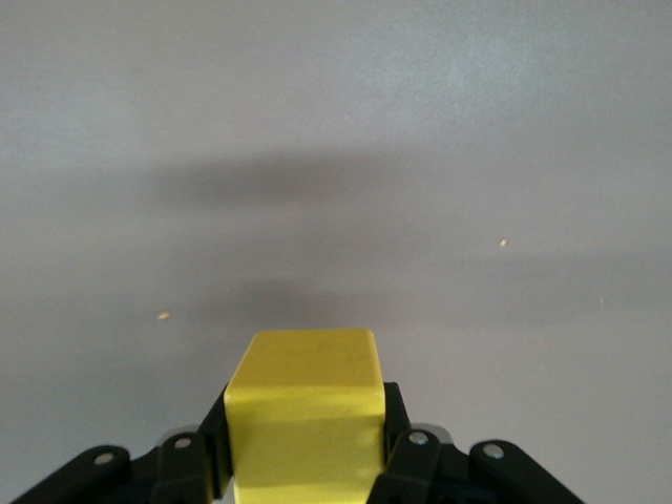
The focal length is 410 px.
- From the camera's point of view, is point column 561, row 176 or point column 154, row 468 farther away? Reply in plain English.
- Point column 561, row 176 is the more distant one.
- What's the camera's distance to point column 503, row 161? No need to be exact. Reply in plain English.
- That's 25 cm.
- Where along the depth axis is point column 118, row 227, counting from the camera? No need to be exact. Reply in plain English.
- It's roughly 28 cm from the lens.
- What is the depth value of point column 459, row 273? No need to be exact. Reply in plain English.
- Close to 28 cm.
- Depth of point column 70, row 271 from the viewer? No need to be exact. Reply in plain English.
- 30 cm.
- Does point column 301, row 176 lie beyond 10 cm of the camera? (yes/no)
- Yes
- How far would I have to move to get from point column 154, row 468 to point column 561, row 176 in a straight line? No need to be exact. Reply in plain English.
- I get 26 cm.
